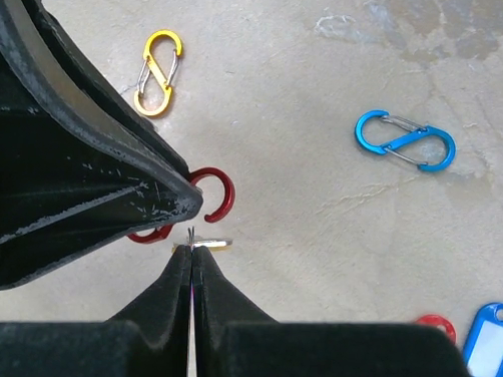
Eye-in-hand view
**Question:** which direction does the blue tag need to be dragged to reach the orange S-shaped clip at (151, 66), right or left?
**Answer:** left

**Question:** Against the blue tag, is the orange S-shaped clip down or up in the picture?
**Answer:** up

